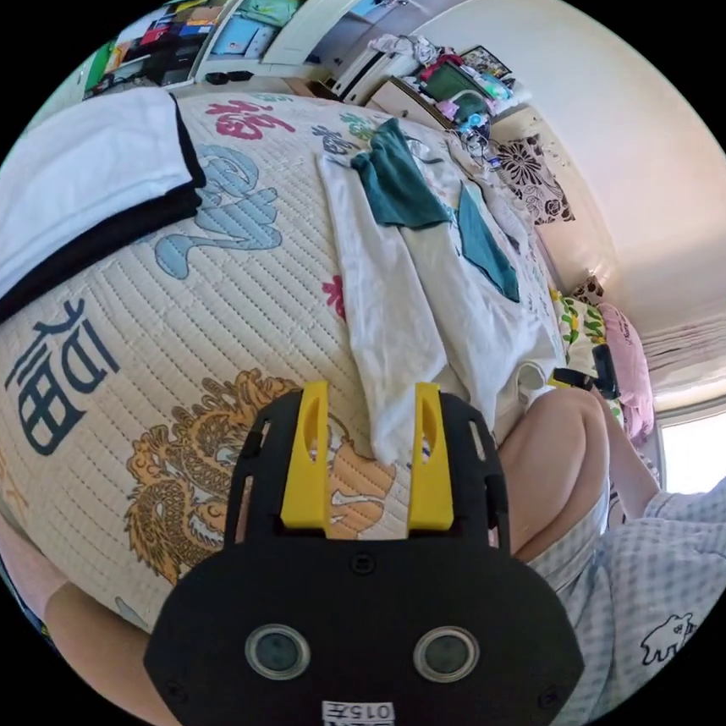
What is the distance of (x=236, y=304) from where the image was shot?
15.1 cm

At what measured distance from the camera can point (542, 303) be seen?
31.10 inches

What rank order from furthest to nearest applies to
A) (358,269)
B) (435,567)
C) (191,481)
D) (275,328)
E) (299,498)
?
(358,269) > (275,328) > (191,481) > (299,498) > (435,567)

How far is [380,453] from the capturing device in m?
0.178

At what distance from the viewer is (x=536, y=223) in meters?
1.166

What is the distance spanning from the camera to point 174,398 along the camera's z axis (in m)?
0.116

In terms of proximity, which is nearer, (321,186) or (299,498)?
(299,498)

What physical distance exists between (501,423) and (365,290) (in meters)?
0.277

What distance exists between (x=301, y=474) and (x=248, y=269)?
155 mm

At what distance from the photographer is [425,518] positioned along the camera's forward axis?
5.8 cm

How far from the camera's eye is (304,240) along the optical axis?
192mm

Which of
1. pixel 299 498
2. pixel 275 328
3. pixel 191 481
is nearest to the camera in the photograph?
pixel 299 498

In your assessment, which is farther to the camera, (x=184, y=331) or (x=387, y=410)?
(x=387, y=410)

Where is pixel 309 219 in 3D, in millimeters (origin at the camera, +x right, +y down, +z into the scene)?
(-51, -137, 201)

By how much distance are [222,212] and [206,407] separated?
0.521ft

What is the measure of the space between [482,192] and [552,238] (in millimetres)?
1204

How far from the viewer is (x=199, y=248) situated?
14.2 cm

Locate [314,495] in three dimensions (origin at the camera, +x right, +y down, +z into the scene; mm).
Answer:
(-15, 40, 65)

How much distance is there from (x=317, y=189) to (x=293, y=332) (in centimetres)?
17.0

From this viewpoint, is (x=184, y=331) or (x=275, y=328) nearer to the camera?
(x=184, y=331)

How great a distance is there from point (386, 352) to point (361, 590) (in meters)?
0.177

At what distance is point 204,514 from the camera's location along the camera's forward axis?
0.107 meters

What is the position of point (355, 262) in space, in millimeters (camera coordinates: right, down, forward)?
(-7, -93, 210)
